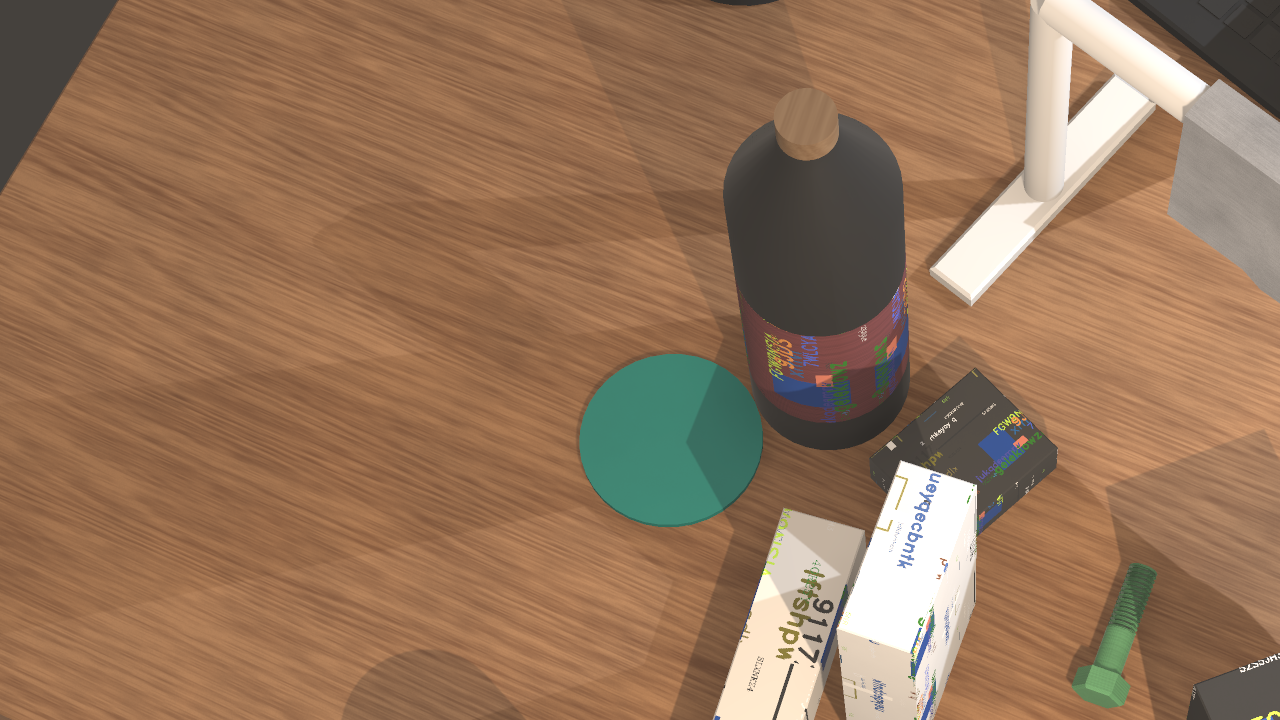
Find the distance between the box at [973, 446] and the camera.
1.77m
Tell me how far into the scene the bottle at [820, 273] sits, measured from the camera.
1.60m
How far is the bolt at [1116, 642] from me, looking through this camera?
1.73m
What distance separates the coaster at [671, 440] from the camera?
1.82m
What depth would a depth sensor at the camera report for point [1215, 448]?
1.79m
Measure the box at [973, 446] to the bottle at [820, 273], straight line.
0.21m
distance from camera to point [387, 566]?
1.81m
